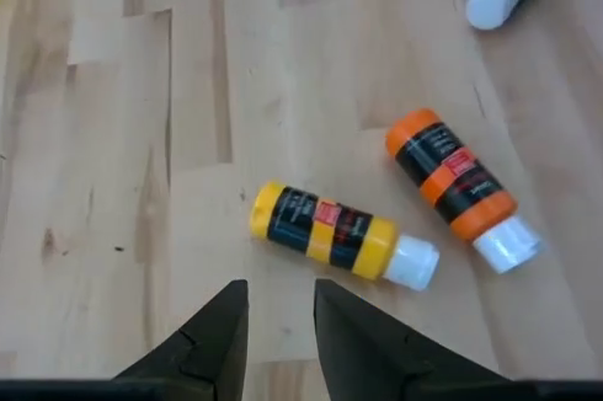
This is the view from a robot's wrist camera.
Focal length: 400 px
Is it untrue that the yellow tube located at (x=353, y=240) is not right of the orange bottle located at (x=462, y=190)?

no

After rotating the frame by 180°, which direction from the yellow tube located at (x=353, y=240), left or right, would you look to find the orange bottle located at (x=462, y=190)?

left

